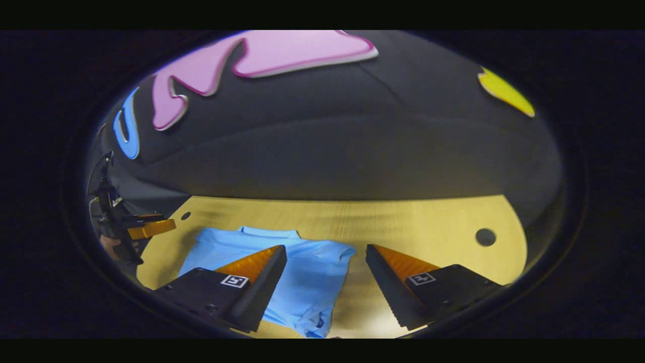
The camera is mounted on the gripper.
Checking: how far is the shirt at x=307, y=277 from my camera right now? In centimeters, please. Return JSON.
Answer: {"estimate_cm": 21.6}
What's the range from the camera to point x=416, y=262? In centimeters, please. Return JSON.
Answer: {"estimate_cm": 9.1}
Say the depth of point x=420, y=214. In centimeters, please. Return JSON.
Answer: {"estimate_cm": 28.3}
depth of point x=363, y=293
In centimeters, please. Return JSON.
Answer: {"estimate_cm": 18.1}
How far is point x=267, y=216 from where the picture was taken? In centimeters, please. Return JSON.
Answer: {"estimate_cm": 36.0}
